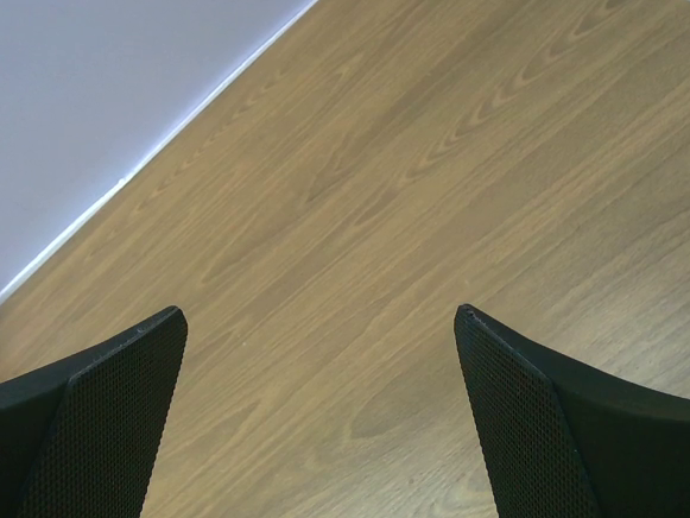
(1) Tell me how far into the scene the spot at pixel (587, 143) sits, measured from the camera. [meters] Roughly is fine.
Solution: About 0.32 m from the camera.
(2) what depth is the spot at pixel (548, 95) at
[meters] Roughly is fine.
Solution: Estimated at 0.35 m.
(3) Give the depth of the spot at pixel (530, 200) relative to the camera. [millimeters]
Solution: The depth is 327 mm.
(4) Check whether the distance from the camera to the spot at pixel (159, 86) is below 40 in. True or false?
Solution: true
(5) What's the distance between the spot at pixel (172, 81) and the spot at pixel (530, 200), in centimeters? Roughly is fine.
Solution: I'd say 45 cm.
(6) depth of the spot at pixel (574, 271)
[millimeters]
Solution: Roughly 295 mm.
